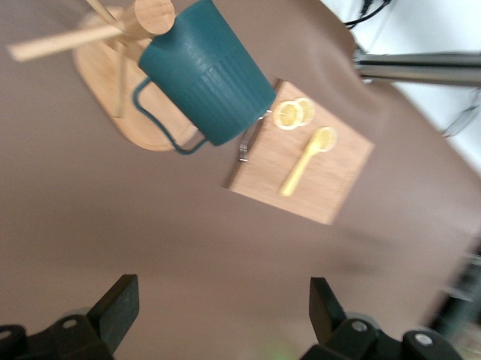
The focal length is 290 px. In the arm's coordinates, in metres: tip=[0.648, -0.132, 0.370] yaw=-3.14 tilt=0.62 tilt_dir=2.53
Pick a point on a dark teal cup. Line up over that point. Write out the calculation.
Dark teal cup: pixel (198, 63)
Going straight down, the gripper lands at: (116, 139)
Gap right in the picture ≈ 0.039 m
Gap up in the picture ≈ 0.116 m
Picture right, in the arm's axes = (cos(yaw), sin(yaw)) = (cos(-3.14), sin(-3.14)) = (-1.000, -0.002)
Picture up, in the arm's axes = (-sin(yaw), cos(yaw)) = (0.002, -1.000)
Move = gap right × picture right + gap up × picture up = 0.039 × (-1.000, -0.002) + 0.116 × (0.002, -1.000) = (-0.039, -0.116) m
Target = tip + move = (0.648, -0.132) + (-0.039, -0.116) = (0.609, -0.248) m
Length of the move = √((-0.039)² + (-0.116)²) = 0.122 m
Lined up before the move (within 0.02 m)? 0.122 ≥ 0.02, so no
